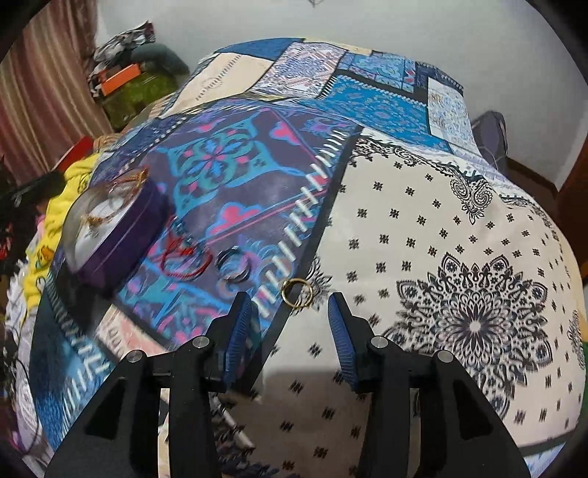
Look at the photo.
Prompt: What's the z-distance of pixel x=401, y=210 from the camera in inches? Number only.
Response: 5.5

Prompt: From the viewpoint of this shot, is pixel x=343, y=79 under 40 inches away? Yes or no?
Response: yes

Prompt: Of the patchwork cloth at x=423, y=221 and pixel x=432, y=112, which lies nearer to the camera?
Response: patchwork cloth at x=423, y=221

Prompt: Distance of the purple tin at x=110, y=236 from the lens in inches? Number only.
Response: 4.5

Prompt: Please compute the straight-line distance between the purple tin at x=110, y=236 and the patchwork cloth at x=423, y=221. [inches] Number only.
Response: 8.2

Prompt: Which is nearer to the camera, would you say: pixel x=327, y=165 or pixel x=170, y=107?
Response: pixel x=327, y=165

